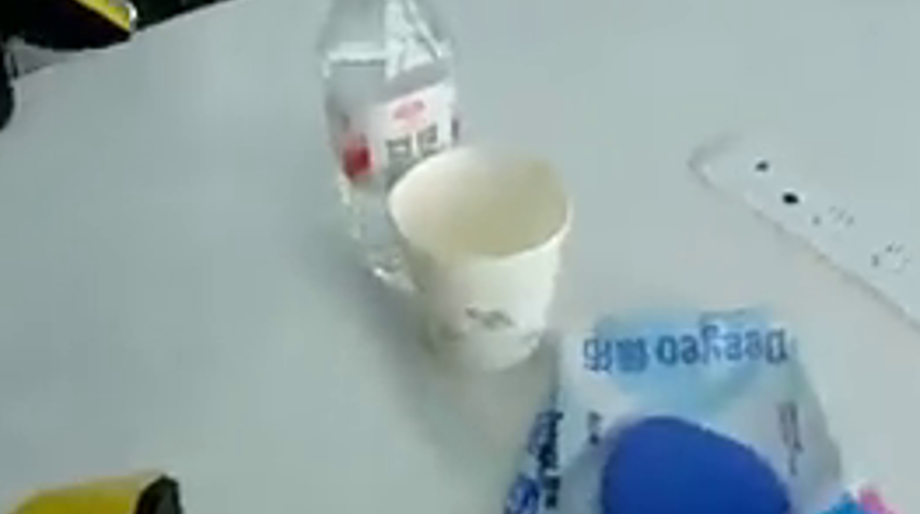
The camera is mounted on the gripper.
1. With the gripper opened to 5 centimeters, will the paper cup at (x=480, y=215) fit between the fingers?
No
2. The paper cup at (x=480, y=215) — real length in centimetres?
Around 9.6 centimeters
